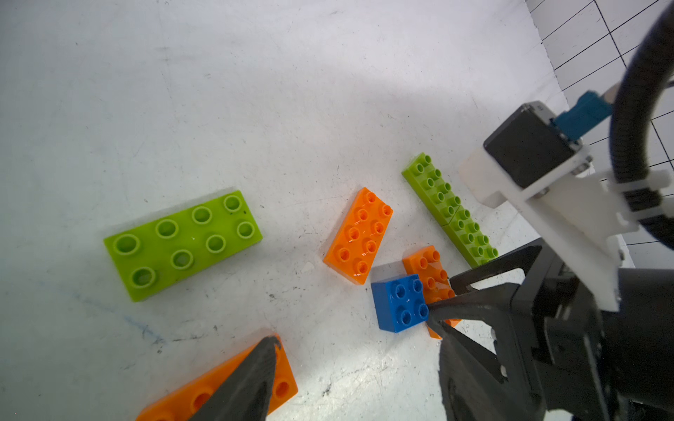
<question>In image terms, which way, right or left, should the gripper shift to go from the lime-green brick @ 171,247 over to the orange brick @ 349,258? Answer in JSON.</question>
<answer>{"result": "right"}</answer>
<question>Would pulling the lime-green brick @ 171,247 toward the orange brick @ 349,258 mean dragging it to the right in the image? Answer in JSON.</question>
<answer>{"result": "yes"}</answer>
